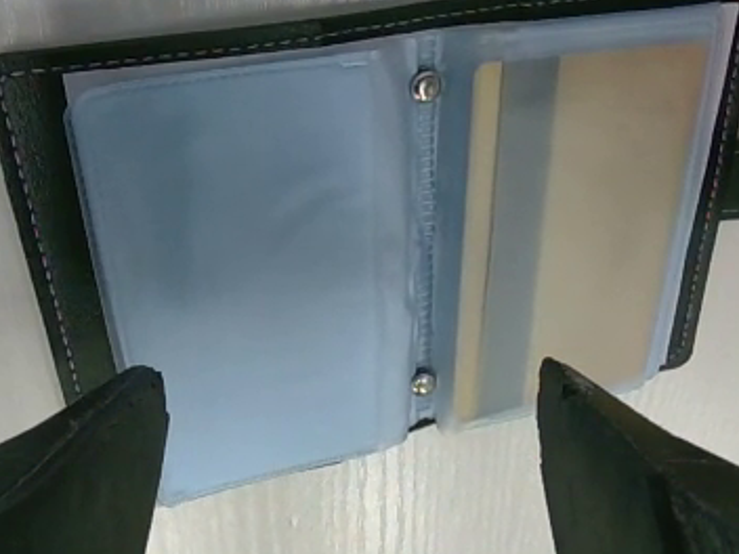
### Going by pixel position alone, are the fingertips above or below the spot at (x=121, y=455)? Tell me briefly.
The fingertips appear above the spot at (x=121, y=455) in the frame.

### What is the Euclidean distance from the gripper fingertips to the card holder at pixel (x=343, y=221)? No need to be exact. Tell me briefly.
About 34 mm from the card holder at pixel (x=343, y=221).

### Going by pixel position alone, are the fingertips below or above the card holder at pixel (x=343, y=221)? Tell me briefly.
The fingertips appear below the card holder at pixel (x=343, y=221) in the image.

